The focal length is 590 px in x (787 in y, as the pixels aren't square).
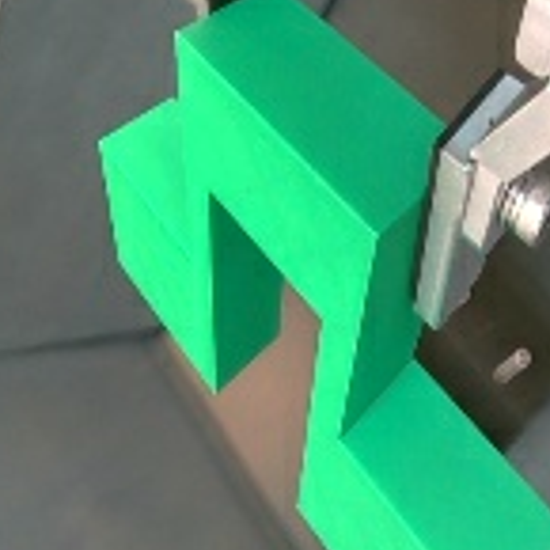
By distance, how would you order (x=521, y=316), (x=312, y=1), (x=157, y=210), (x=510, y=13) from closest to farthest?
(x=157, y=210), (x=521, y=316), (x=510, y=13), (x=312, y=1)

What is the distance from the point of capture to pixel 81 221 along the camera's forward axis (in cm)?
50.7

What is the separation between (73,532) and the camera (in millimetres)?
462

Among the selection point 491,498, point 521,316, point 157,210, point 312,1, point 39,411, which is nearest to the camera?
point 491,498

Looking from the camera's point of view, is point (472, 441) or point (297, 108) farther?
point (472, 441)

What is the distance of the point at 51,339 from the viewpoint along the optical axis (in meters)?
0.534

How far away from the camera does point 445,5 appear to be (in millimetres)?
425

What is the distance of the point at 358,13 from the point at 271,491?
0.958ft

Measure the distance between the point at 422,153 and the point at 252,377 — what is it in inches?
15.11

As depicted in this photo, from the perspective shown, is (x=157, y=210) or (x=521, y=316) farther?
(x=521, y=316)

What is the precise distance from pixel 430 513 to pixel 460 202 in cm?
6.2

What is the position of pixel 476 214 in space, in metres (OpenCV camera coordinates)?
(0.036, -0.008, 0.105)

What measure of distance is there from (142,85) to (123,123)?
2.8 centimetres

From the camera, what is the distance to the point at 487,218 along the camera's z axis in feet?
0.338

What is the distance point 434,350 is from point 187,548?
0.730 ft

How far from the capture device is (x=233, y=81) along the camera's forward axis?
13.0cm

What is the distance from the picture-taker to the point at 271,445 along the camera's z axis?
0.478 metres

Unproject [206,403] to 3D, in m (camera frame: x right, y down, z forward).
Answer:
(-0.059, 0.084, 0.516)

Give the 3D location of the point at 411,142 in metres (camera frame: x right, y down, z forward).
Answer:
(0.029, -0.021, 0.123)

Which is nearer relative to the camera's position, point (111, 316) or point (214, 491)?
point (214, 491)

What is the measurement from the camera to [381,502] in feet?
0.457

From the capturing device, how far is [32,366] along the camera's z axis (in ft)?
1.744

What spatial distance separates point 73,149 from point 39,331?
0.129 metres
